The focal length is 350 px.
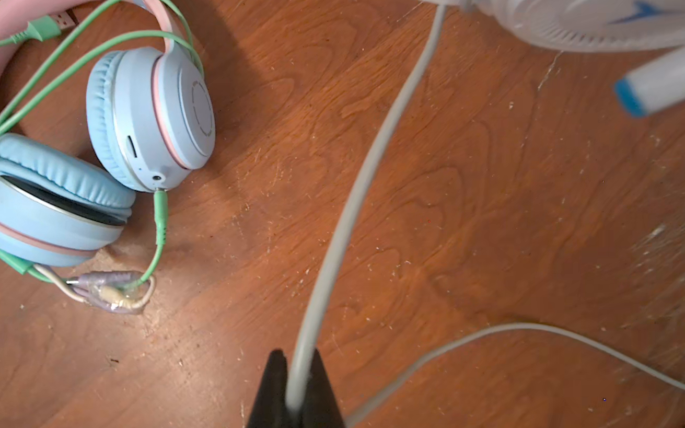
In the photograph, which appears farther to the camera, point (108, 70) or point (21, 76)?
point (21, 76)

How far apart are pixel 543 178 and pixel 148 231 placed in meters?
0.306

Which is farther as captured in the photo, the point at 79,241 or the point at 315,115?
the point at 315,115

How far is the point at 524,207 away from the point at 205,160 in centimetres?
24.1

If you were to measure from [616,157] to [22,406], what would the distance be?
481 mm

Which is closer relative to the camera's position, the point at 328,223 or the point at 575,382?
the point at 328,223

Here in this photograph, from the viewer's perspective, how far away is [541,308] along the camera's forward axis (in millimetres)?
300

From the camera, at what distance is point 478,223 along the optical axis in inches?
11.44

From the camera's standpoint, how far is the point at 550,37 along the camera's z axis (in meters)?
0.134

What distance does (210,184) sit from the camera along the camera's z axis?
0.257 metres

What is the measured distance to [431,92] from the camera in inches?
11.08

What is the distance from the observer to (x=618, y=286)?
0.309m

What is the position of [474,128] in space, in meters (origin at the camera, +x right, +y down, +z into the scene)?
(0.101, -0.065, 0.288)

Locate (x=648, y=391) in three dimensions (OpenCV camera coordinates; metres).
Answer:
(0.222, 0.118, 0.315)

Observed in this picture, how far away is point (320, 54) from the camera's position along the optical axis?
0.873ft

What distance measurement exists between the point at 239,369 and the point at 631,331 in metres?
0.296

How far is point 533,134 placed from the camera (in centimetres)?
29.5

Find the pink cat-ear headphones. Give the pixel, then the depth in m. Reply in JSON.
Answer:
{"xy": [73, 123], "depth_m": 0.239}
